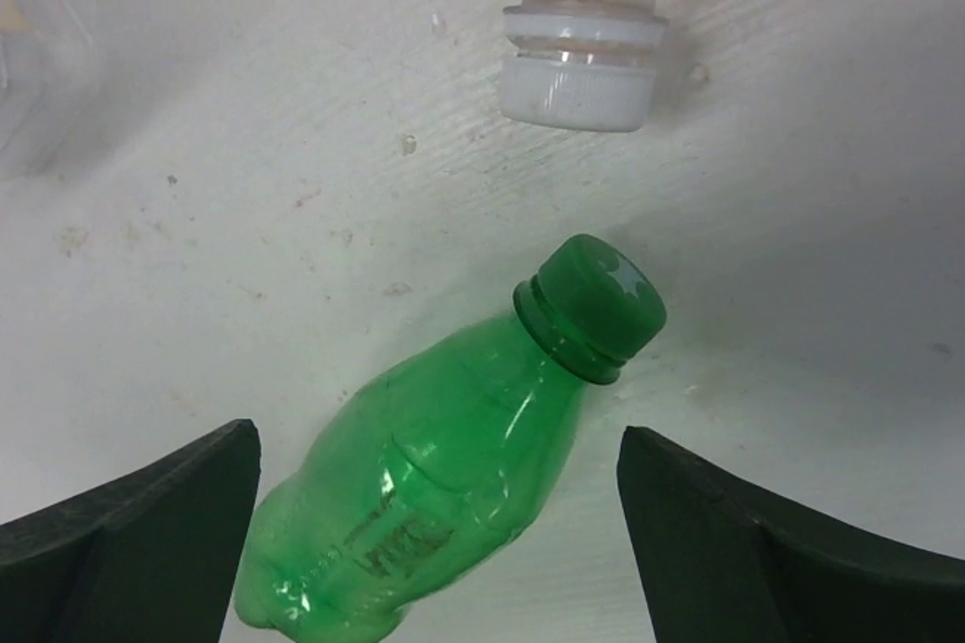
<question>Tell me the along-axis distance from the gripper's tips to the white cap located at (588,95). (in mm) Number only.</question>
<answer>32</answer>
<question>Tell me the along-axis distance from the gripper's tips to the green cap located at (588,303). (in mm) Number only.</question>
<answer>17</answer>
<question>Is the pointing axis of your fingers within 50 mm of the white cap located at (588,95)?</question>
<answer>no</answer>
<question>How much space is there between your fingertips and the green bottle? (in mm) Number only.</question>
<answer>17</answer>
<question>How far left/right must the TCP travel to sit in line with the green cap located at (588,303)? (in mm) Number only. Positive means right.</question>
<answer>33</answer>
